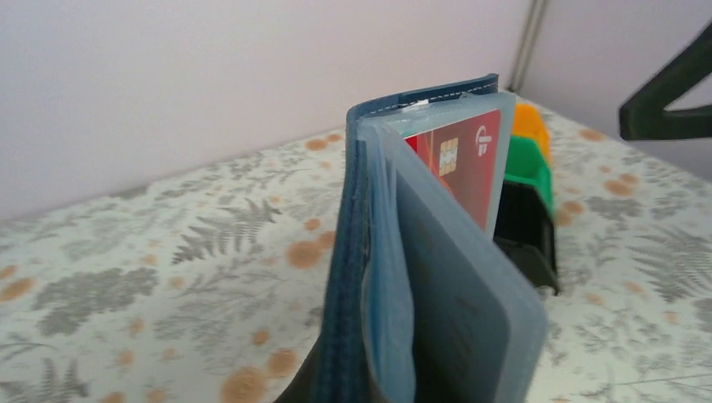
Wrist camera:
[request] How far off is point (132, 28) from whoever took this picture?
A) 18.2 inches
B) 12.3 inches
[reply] A
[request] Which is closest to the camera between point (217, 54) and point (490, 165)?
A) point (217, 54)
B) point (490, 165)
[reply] B
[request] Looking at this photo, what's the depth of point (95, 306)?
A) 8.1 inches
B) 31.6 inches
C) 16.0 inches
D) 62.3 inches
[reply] C
